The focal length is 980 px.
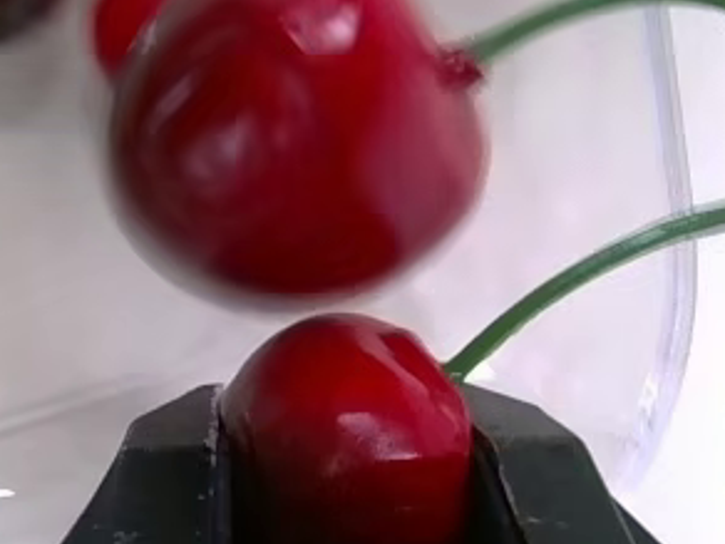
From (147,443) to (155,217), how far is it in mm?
23

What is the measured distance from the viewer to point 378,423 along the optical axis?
0.253ft

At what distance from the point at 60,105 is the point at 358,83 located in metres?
0.085

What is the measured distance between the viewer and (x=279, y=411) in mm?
79

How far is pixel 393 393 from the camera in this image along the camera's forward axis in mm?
79

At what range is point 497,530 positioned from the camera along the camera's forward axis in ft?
0.238

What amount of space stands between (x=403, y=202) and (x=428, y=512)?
2.8 cm

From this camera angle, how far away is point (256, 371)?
83 mm

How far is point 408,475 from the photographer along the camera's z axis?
7.7cm

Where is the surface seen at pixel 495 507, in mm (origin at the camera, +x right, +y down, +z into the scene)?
(10, 18, 74)

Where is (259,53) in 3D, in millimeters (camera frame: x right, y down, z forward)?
(-8, -17, 79)

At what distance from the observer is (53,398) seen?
153mm

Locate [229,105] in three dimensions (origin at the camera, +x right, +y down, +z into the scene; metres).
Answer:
(-0.011, -0.013, 0.080)

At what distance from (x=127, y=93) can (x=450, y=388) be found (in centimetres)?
4.1

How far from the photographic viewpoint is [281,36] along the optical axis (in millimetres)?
79

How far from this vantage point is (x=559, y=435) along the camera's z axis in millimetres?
83
